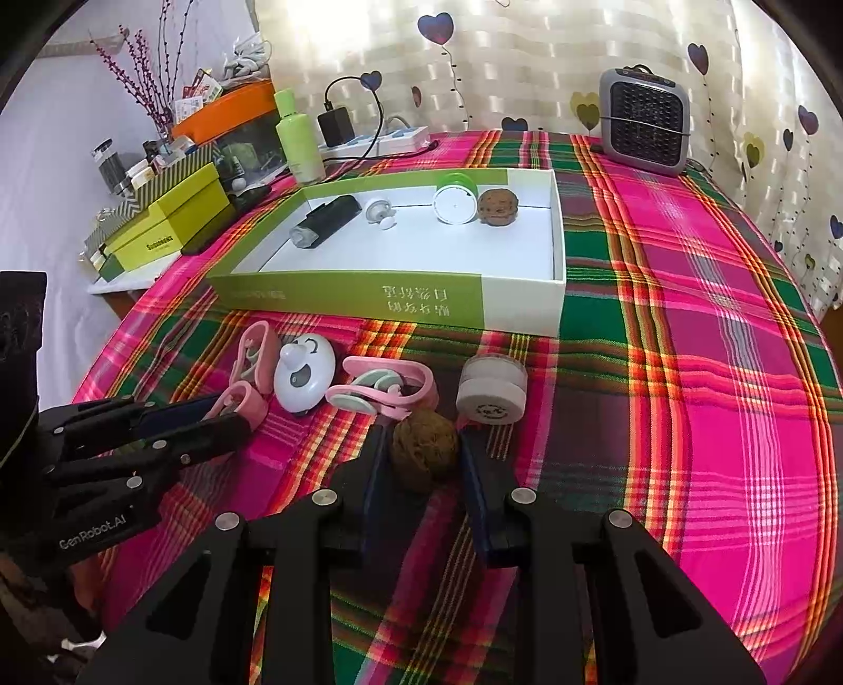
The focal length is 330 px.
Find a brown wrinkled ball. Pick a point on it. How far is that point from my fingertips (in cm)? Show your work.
Where the fingertips would meet: at (421, 443), depth ≈ 12.9 cm
Brown wrinkled ball: at (422, 452), depth ≈ 10.7 cm
Forward = object depth − fingertip depth = 10.7 − 12.9 = -2.2 cm
Right of the fingertips ≈ 0.0 cm
Down from the fingertips ≈ -0.3 cm
Total distance = √(forward² + right² + down²) = √((-2.2)² + 0.0² + (-0.3)²) = 2.2 cm
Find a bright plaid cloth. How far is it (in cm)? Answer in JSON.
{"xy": [683, 400], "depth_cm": 11.2}
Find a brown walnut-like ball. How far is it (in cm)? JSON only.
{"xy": [499, 203], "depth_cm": 20.7}
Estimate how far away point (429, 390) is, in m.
0.129
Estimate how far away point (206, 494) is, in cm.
13.1
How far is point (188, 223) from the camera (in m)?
0.396
